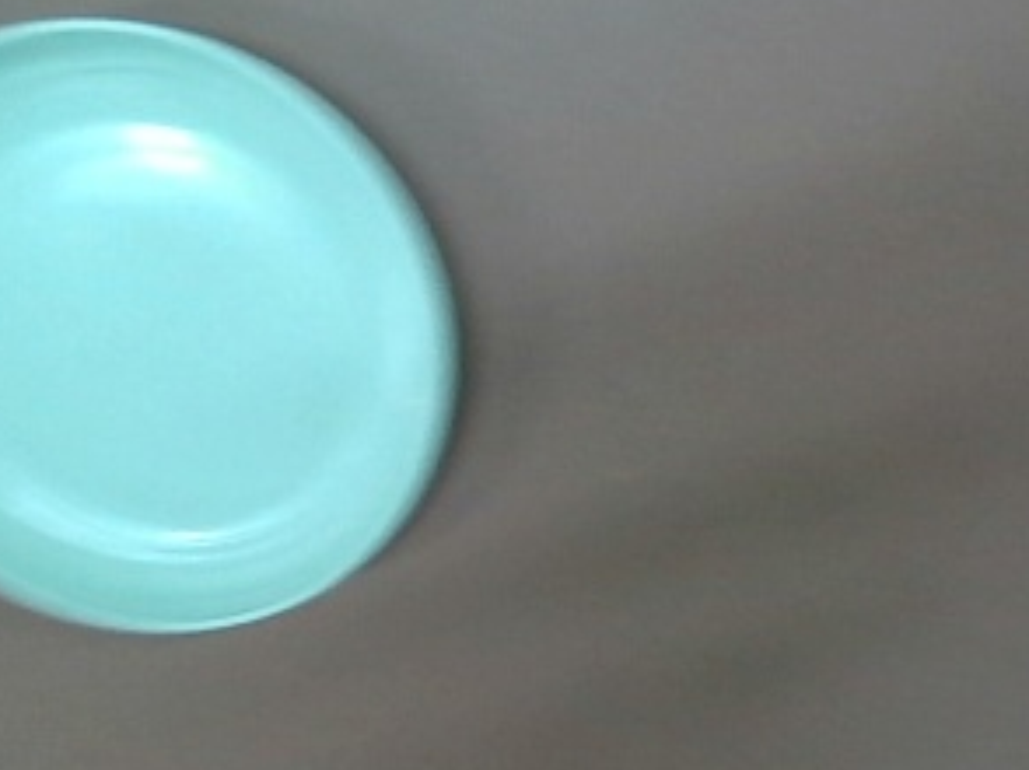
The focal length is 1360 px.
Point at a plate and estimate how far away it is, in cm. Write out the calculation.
Location: (124, 306)
Endpoints: (124, 22), (124, 628)
Apparent size = 628 - 22 = 606 px
True size ~ 19.7 cm
Depth = focal length * true size / apparent size = 1360 * 19.7 / 606 = 44.2 cm
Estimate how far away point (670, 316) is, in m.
0.464
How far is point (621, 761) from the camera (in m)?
0.521
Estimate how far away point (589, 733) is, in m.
0.516
